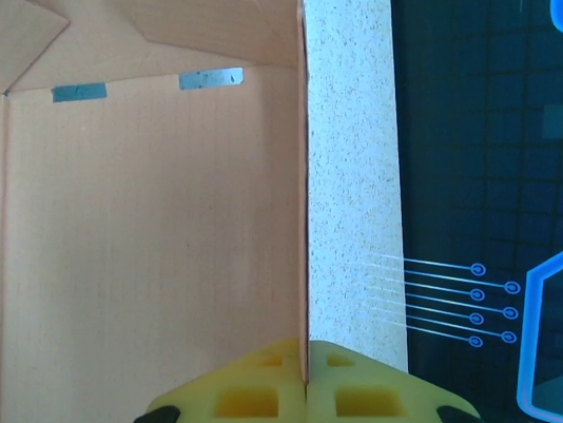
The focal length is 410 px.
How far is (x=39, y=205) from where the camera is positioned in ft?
0.54

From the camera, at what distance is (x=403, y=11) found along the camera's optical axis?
42.8 cm

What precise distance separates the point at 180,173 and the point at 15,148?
0.224 feet

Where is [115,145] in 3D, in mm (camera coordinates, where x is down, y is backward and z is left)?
(-26, -162, 64)

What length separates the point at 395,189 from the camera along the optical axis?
0.47 meters

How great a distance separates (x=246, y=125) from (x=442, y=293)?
47.0 cm

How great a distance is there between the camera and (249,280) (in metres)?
0.14

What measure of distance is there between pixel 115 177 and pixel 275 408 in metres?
0.12

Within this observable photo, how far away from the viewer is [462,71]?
419 mm

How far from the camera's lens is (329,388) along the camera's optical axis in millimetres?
69

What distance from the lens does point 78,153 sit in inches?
6.46

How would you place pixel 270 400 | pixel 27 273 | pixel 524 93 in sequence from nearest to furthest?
pixel 270 400, pixel 27 273, pixel 524 93

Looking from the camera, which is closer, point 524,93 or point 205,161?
point 205,161

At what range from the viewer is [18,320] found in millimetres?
171

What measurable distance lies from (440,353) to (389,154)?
0.31 m

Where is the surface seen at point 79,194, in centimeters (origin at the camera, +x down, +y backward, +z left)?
(-0.7, -16.4, 7.9)

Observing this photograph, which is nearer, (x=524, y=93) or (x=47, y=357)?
(x=47, y=357)

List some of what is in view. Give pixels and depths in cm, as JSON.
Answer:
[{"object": "salmon-pink card paper box", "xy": [152, 246], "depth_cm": 16.0}]
